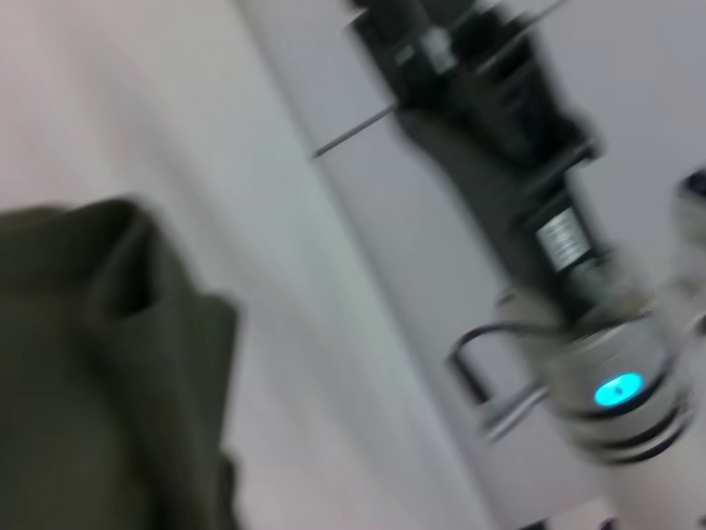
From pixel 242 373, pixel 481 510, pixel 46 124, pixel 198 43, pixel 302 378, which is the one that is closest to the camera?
pixel 46 124

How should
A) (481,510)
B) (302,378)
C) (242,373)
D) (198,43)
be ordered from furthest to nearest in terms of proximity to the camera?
1. (481,510)
2. (198,43)
3. (302,378)
4. (242,373)

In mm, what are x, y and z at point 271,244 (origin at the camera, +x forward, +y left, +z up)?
(504, 54, 14)

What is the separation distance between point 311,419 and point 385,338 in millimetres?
217

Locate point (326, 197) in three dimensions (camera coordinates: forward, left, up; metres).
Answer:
(0.676, 0.024, 0.061)

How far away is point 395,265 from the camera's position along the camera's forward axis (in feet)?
2.25

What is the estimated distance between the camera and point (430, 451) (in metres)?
0.61

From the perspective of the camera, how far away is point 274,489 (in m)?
0.36

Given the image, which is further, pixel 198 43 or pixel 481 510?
pixel 481 510

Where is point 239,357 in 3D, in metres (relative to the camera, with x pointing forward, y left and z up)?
(0.389, 0.059, -0.048)

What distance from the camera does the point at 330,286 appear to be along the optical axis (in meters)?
0.57

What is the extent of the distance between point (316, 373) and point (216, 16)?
33.0 cm

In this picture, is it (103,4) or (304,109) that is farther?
(304,109)

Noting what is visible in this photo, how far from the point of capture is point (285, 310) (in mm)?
472

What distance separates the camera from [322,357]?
49.2 centimetres

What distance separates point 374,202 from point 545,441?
0.26 m

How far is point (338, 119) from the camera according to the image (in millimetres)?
683

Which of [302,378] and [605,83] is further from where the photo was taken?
[605,83]

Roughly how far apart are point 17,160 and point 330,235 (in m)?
0.35

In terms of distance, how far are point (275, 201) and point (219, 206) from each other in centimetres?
9.9

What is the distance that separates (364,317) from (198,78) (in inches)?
8.99

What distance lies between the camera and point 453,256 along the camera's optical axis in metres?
0.67

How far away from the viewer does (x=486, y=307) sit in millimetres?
671
